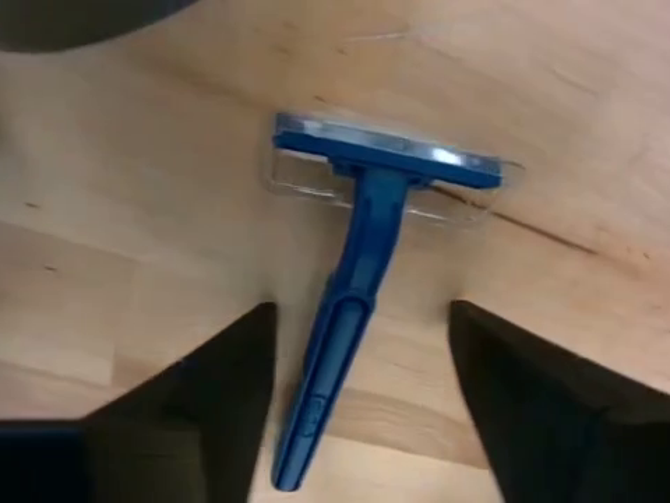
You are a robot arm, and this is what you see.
Estimate the distance from the camera to the spot at pixel [204, 308]. Measure in millimetres. 105 mm.
What's the distance to the blue razor near [353, 266] from the camera position? Measure in millimetres. 88 mm.
Depth estimate for the spot at pixel [441, 396], please. Measure in millimetres. 127 mm.
need distance the blue razor near [353, 266] to the spot at pixel [70, 126]
Measure in millimetres. 57 mm.
Judge whether the spot at pixel [464, 343] lies more than 200 mm away from the camera. No.
For this image, determine the depth of the spot at pixel [426, 161]. Measure in millimetres. 80 mm.
